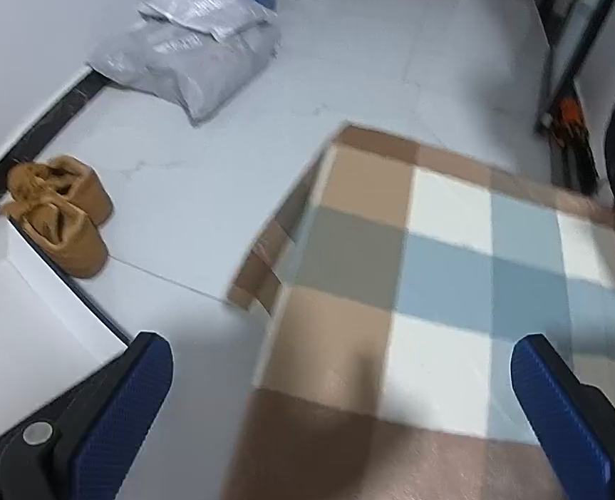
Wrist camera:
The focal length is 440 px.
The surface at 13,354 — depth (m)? About 0.582 metres
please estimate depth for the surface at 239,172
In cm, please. About 87.2 centimetres
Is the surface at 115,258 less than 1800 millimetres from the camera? Yep
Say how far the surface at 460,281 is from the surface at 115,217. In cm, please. About 69.3 centimetres
